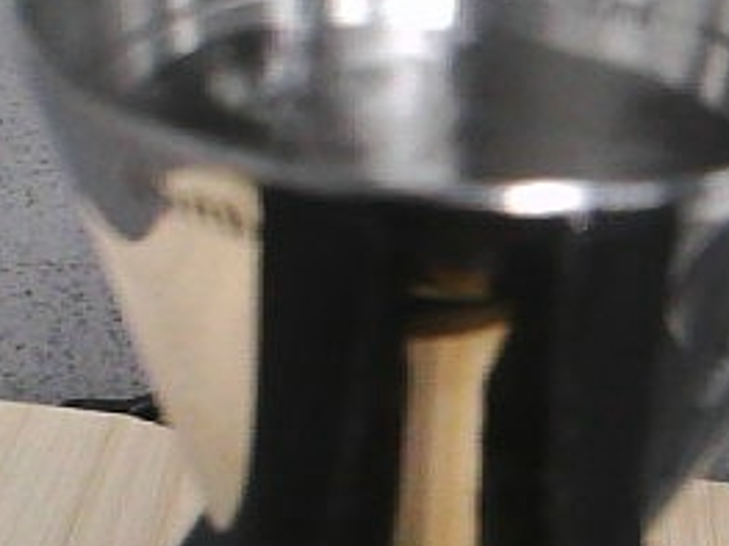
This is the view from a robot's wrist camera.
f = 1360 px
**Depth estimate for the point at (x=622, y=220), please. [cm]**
5.5 cm

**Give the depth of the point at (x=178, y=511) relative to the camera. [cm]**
31.1 cm

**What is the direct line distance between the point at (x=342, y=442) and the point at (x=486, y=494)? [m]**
0.007 m

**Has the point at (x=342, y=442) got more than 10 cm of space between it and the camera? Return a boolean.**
false

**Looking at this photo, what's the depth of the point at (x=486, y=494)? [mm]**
65 mm

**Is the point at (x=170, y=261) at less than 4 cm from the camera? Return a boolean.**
false

